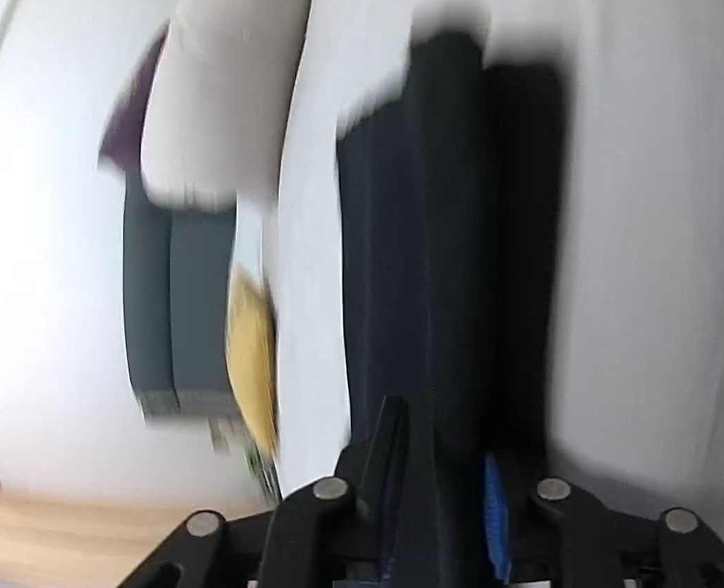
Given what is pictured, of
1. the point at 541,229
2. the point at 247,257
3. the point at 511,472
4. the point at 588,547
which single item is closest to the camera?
the point at 588,547

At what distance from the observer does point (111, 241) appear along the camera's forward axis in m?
1.90

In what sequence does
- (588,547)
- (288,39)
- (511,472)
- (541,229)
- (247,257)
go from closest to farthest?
(588,547) < (511,472) < (541,229) < (288,39) < (247,257)

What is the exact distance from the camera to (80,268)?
186.5 centimetres

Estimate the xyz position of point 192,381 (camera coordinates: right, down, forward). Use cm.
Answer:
(-86.5, 42.9, 199.6)

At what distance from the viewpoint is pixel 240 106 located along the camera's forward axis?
34.95 inches

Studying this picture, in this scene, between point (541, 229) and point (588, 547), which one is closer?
point (588, 547)

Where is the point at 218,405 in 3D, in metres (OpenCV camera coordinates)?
(-0.744, 0.553, 2.030)

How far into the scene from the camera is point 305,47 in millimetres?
871

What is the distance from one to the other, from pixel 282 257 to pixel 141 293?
1.30 m

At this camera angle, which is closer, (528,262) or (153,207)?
(528,262)

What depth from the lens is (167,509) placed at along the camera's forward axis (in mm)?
2006

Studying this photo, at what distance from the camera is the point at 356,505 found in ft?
0.26

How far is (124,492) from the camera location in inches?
79.89

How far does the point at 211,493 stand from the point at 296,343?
1.91 m

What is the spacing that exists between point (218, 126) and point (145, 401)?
1.62 meters

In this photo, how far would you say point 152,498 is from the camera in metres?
2.07

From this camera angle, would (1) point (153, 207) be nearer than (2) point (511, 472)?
No

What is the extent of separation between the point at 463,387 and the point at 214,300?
2006 millimetres

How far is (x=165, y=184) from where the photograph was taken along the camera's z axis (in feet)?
3.08

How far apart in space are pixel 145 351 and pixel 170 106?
1413mm

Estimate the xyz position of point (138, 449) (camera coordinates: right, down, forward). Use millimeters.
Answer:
(-1290, 846, 2041)

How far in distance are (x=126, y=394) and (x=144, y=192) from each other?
103.8 centimetres
